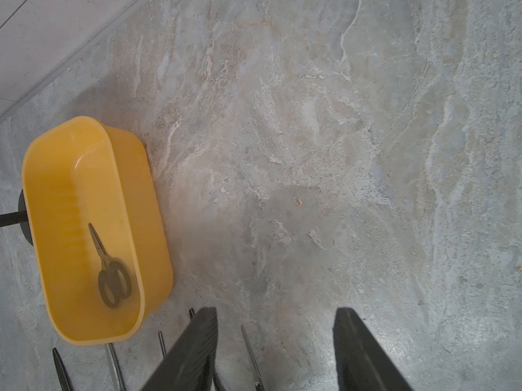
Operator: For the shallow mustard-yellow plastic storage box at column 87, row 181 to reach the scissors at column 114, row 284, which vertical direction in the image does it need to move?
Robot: Down.
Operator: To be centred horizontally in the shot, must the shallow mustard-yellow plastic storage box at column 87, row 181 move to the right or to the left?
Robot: Right.
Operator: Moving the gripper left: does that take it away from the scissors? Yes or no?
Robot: No.
